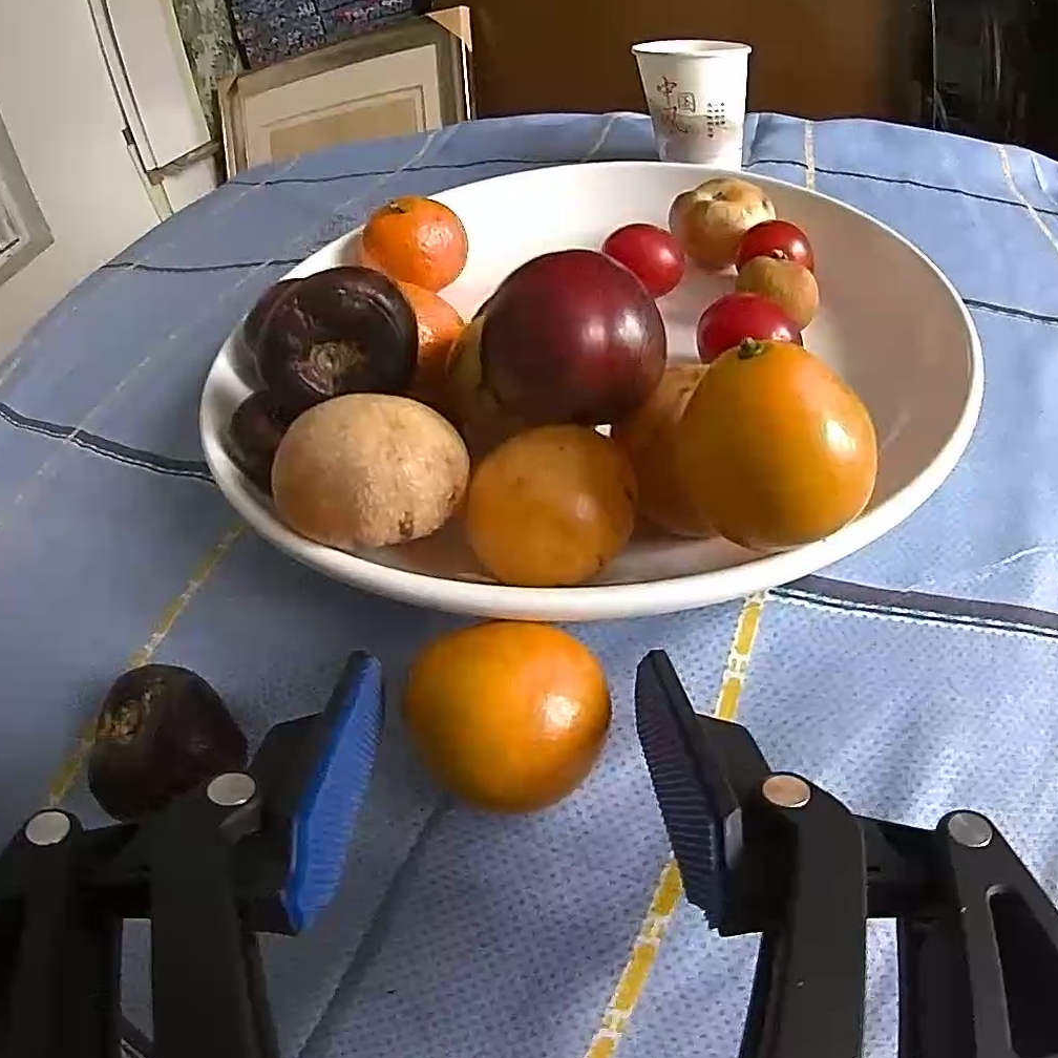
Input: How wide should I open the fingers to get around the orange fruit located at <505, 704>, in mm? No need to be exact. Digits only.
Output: 37
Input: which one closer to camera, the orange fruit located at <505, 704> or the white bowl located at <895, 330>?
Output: orange fruit
